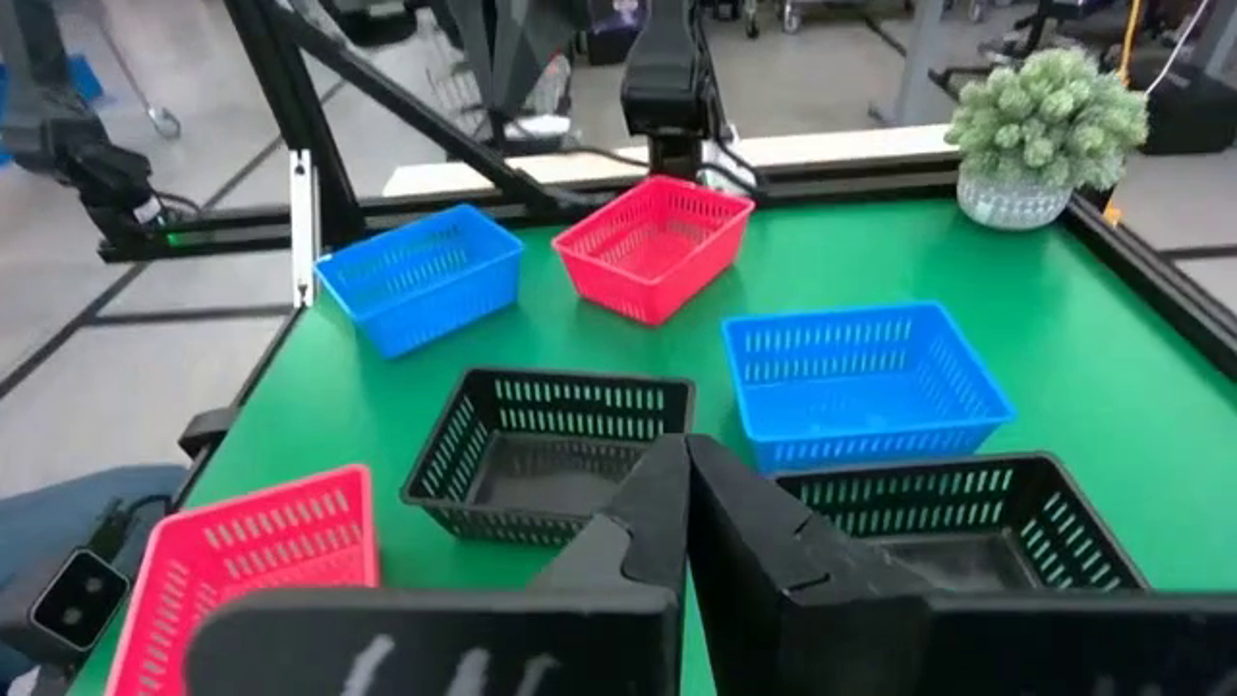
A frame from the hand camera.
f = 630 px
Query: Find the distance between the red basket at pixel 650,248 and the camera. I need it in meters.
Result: 0.600 m
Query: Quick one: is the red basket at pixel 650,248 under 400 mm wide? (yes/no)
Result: yes
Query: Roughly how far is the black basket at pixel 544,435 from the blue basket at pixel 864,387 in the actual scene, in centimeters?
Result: 22.5 cm
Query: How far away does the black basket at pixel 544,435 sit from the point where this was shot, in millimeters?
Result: 429 mm
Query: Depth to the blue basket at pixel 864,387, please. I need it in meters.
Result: 0.436 m
